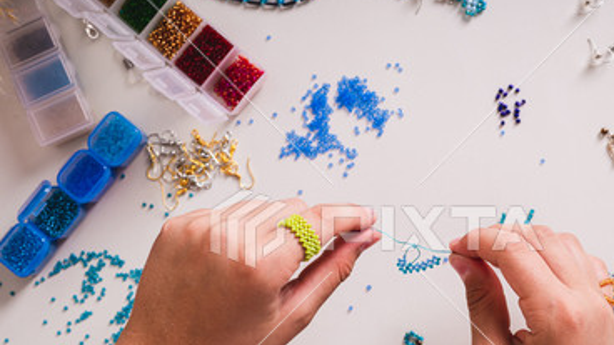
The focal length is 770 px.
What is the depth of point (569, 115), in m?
0.476
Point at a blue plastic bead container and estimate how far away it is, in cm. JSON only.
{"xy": [50, 212], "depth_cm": 47.8}
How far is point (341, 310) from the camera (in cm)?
46.9
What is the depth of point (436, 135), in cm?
47.6
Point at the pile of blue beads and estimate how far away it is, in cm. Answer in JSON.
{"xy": [321, 120], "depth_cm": 47.9}
